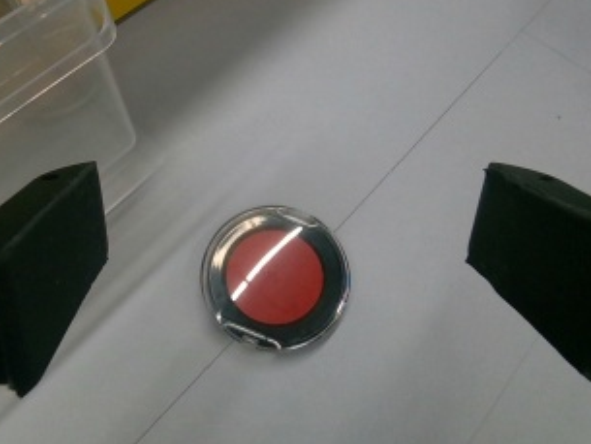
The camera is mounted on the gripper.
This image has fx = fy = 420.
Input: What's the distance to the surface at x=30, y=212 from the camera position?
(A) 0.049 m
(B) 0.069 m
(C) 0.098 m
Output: B
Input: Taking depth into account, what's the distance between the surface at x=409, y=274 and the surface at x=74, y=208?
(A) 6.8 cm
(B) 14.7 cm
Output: B
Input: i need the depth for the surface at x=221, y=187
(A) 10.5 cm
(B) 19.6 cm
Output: B
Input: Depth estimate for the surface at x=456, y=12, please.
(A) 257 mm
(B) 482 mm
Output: A
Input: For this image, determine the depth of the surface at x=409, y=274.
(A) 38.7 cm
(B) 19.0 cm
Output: B
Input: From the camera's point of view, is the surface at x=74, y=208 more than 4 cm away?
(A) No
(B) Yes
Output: B
